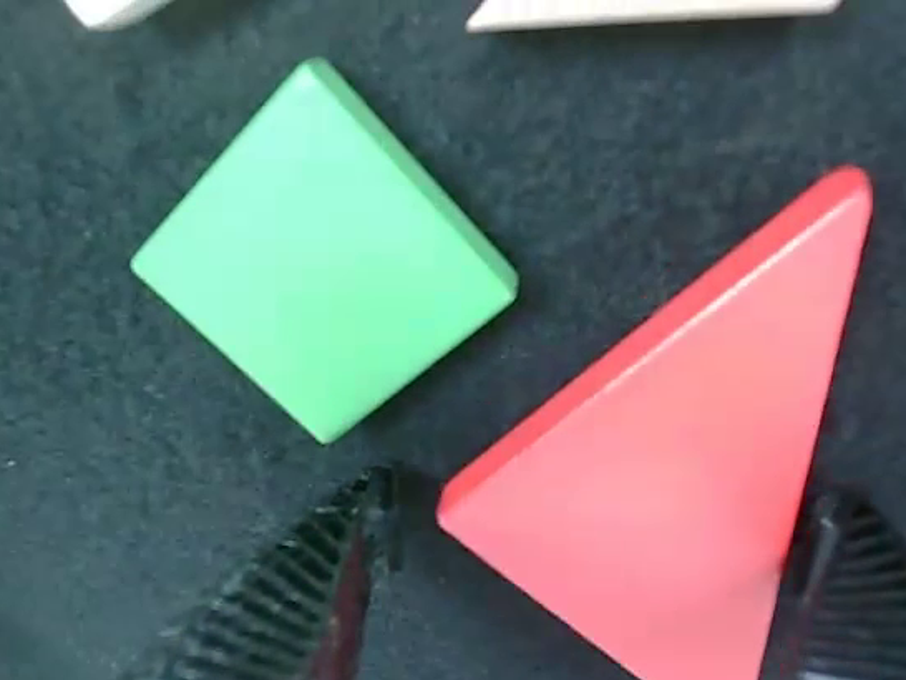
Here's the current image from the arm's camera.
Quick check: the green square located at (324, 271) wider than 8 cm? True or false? False.
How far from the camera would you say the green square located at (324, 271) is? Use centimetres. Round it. 9 cm.
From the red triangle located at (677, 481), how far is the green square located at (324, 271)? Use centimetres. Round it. 6 cm.
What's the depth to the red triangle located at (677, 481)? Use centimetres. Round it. 11 cm.
